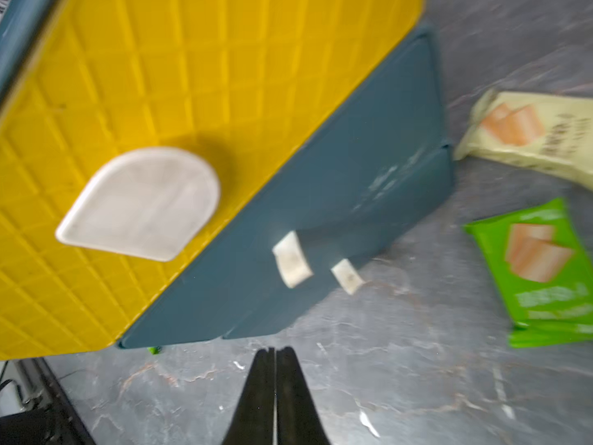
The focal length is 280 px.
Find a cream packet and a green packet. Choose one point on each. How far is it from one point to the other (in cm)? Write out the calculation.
Cream packet: at (582, 139), depth ≈ 16.2 cm
Green packet: at (562, 306), depth ≈ 14.9 cm
Gap in the image plane ≈ 9.1 cm
Depth gap = 16.2 - 14.9 = 1.3 cm
Total distance = sqrt(gap in the image plane^2 + depth gap^2) = sqrt(9.1^2 + 1.3^2) = 9.2 cm
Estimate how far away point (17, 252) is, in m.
0.08
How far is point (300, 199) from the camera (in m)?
0.12
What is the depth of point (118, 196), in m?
0.07
